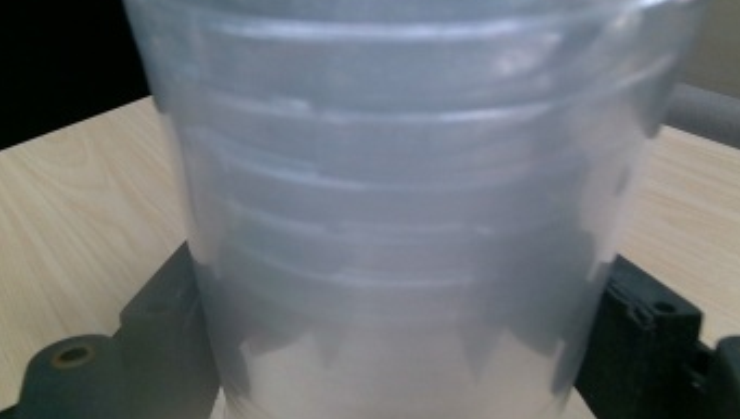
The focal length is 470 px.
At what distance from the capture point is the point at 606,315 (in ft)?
0.257

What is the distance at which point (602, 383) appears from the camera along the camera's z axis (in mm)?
80

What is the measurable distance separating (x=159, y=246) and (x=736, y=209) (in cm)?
35.5

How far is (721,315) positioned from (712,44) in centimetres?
141.9

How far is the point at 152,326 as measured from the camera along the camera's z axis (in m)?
0.067

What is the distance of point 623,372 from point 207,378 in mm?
68

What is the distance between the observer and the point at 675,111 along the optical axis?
148.4cm

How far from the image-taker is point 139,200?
31.7cm

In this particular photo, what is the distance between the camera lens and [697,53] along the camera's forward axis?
4.486 ft

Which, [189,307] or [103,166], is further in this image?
[103,166]

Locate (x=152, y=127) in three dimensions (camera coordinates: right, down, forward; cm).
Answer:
(-18.4, -7.0, 39.3)

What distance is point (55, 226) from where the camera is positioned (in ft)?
0.975

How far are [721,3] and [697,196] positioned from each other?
1.302 metres

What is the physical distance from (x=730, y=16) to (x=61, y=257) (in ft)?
5.204

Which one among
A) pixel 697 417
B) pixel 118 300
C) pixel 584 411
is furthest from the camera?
pixel 118 300

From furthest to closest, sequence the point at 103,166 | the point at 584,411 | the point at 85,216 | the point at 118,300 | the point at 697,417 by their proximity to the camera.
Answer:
1. the point at 103,166
2. the point at 85,216
3. the point at 118,300
4. the point at 584,411
5. the point at 697,417

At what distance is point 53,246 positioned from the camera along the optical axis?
0.927ft

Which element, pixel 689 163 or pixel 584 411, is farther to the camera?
pixel 689 163

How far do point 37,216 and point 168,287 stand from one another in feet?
0.985

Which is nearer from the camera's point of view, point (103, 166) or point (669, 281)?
point (669, 281)

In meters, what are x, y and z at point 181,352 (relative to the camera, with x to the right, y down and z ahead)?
(-0.029, 0.022, 0.070)

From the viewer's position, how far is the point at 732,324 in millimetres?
234

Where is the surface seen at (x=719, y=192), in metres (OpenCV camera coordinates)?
(0.225, -0.011, 0.314)
